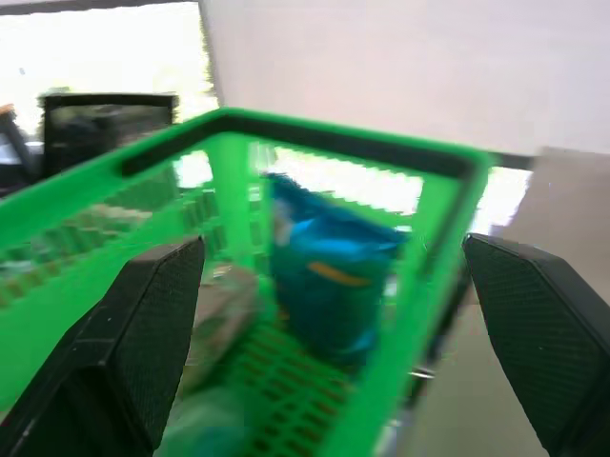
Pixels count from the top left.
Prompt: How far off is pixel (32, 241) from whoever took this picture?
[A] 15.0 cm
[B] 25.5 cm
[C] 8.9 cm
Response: B

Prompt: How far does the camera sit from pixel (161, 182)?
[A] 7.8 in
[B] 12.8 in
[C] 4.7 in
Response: B

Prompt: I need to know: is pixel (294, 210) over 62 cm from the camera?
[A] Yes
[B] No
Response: B

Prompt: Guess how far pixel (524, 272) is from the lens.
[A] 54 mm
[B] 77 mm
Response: B

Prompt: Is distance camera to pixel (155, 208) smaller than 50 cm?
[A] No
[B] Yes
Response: B

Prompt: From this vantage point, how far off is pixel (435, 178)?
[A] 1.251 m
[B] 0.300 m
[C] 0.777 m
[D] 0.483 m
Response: B

